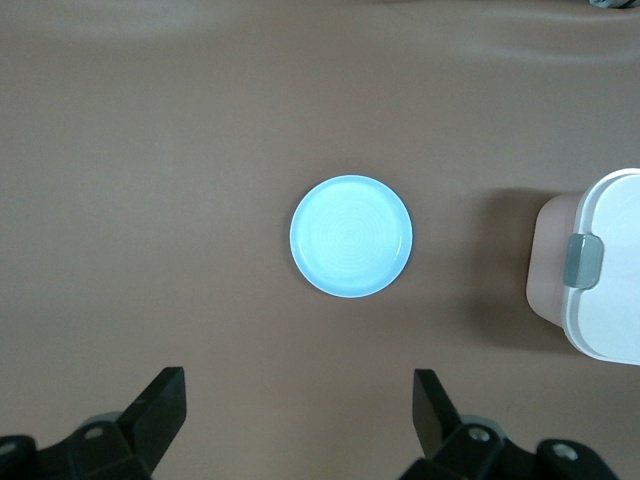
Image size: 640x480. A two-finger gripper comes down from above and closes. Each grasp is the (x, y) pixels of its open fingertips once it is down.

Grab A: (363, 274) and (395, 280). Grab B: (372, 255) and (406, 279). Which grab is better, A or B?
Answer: B

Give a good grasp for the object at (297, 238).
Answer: [[377, 245], [416, 260]]

